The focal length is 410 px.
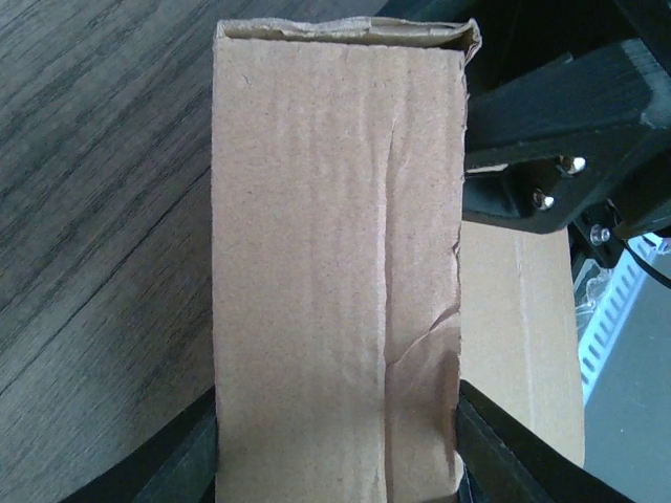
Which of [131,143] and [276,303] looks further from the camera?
[131,143]

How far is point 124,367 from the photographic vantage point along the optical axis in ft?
0.555

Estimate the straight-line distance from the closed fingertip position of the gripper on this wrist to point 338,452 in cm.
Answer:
1.9

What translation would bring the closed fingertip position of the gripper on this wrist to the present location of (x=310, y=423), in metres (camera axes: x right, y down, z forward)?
(-0.006, -0.004, -0.020)

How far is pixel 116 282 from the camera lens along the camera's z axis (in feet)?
0.550

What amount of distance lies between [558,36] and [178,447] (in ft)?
0.436

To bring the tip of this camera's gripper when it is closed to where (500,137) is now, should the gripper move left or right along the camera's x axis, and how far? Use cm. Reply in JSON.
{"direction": "right", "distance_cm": 3.6}

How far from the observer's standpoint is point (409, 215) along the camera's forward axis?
0.254ft

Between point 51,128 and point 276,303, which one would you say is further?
point 51,128

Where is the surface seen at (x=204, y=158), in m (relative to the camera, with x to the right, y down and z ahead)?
(-0.060, -0.043, 0.183)

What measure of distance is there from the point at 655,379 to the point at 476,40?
0.402 meters

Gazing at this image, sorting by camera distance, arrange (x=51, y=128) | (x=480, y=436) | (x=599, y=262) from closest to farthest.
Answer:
(x=480, y=436) < (x=51, y=128) < (x=599, y=262)

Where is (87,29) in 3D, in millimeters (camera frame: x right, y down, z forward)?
(-100, -90, 161)

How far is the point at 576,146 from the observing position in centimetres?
9.3

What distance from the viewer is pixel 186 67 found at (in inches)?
7.02

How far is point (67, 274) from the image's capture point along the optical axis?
16.0cm

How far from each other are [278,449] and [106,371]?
12.5 centimetres

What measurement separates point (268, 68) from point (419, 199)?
0.036 meters

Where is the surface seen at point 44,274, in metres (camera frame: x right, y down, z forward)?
(-0.114, 0.007, 0.156)

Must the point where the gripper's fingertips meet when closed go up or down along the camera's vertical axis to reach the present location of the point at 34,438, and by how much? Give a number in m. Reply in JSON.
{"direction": "down", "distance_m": 0.036}

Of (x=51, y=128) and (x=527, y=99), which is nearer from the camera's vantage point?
(x=527, y=99)

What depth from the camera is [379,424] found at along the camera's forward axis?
0.078 m

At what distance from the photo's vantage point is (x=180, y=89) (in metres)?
0.178

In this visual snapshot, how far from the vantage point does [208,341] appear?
0.185 m

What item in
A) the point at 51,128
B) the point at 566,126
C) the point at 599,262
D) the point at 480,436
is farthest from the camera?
the point at 599,262

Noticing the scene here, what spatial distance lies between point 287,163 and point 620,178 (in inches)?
3.84

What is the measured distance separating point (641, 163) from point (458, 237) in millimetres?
69
